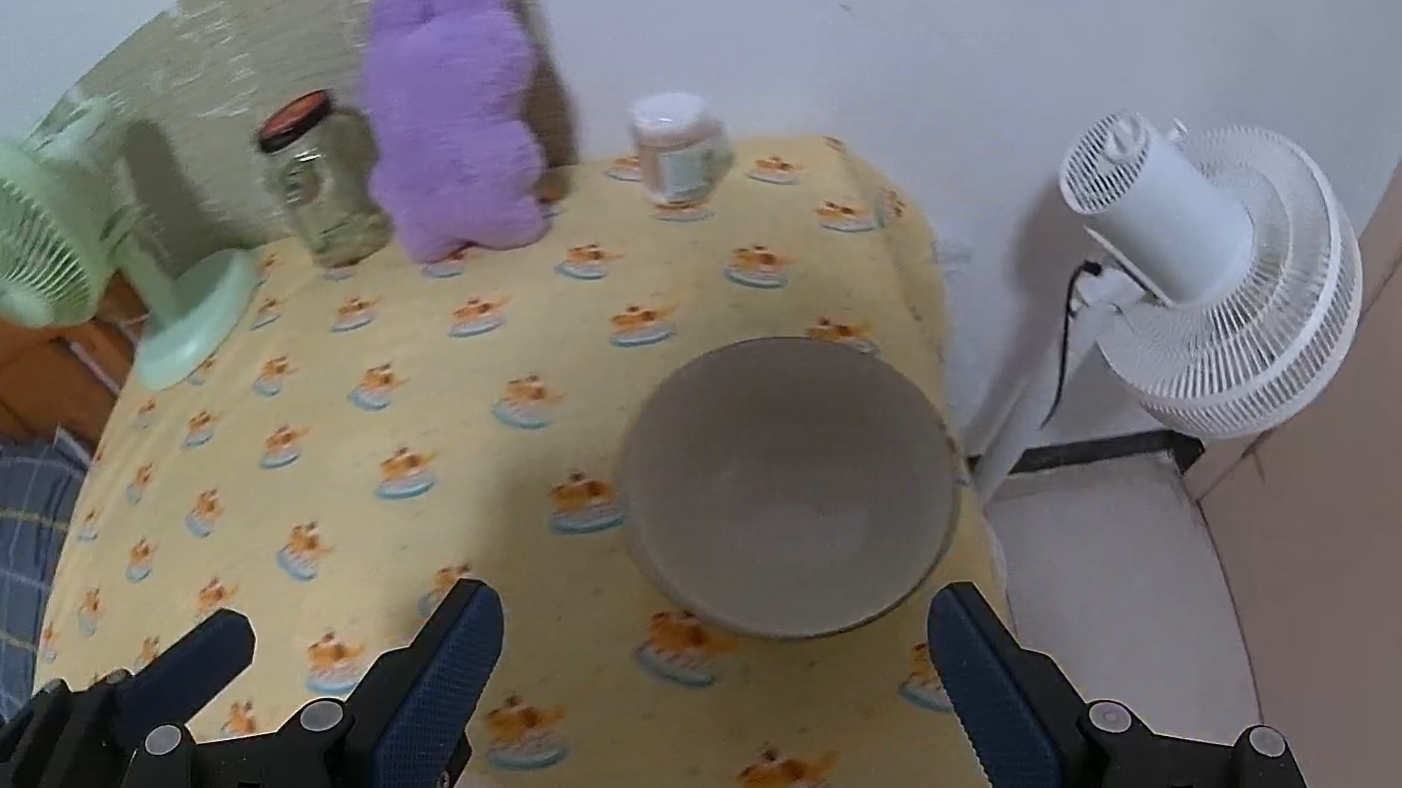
> Versus the bowl at 787,476, is the white pedestal fan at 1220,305 further right or further left in the image?
right
> In the robot's view, is the bowl at 787,476 narrower than 8 centimeters? Write 1 for yes and 0 for no.
0
> can you tell me if the white pedestal fan is down or up from the bowl at 787,476 in the picture?
up
